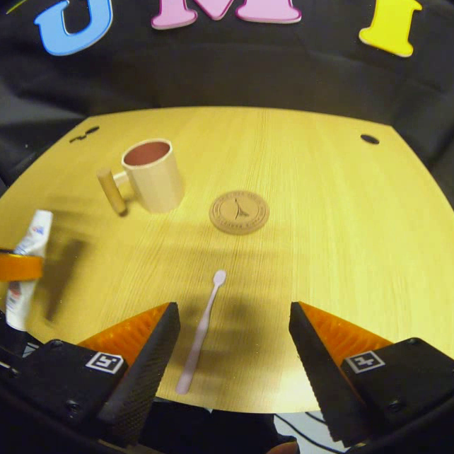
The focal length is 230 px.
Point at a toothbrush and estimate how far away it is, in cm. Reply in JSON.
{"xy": [201, 330], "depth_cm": 21.7}
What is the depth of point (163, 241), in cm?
31.4
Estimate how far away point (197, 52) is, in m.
0.455
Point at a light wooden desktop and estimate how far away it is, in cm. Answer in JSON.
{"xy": [339, 231], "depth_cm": 30.0}
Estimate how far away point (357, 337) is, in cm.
8.3
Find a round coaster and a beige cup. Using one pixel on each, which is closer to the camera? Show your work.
Round coaster: at (238, 211), depth: about 34.0 cm
Beige cup: at (153, 175), depth: about 29.7 cm
Comparison: 29.7 < 34.0
Closer to the camera: beige cup
